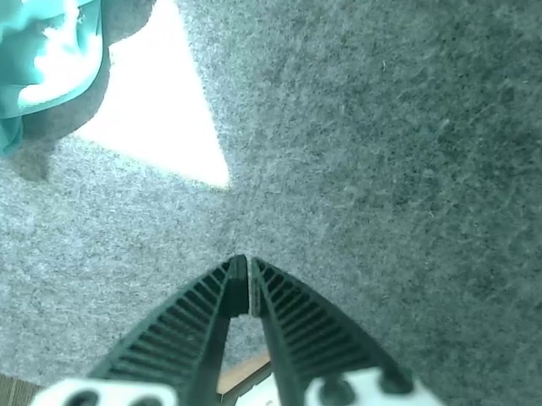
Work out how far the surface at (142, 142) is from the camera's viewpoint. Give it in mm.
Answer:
211
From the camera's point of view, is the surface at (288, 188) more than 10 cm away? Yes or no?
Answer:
Yes.
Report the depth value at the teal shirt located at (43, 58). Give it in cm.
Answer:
18.2
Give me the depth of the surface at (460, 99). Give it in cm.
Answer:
20.1
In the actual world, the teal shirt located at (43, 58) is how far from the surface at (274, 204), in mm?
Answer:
135
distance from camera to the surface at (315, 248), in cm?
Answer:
22.3
